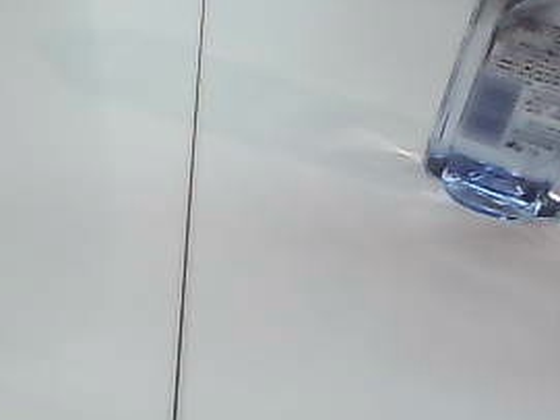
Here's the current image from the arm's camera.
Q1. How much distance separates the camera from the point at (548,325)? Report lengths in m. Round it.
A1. 0.34

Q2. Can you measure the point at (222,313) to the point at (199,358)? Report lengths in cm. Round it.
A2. 2

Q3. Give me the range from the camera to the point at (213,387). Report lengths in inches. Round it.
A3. 11

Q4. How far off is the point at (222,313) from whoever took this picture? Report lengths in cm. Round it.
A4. 31

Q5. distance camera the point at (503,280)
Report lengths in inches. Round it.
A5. 14

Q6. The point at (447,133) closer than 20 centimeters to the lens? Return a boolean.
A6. False

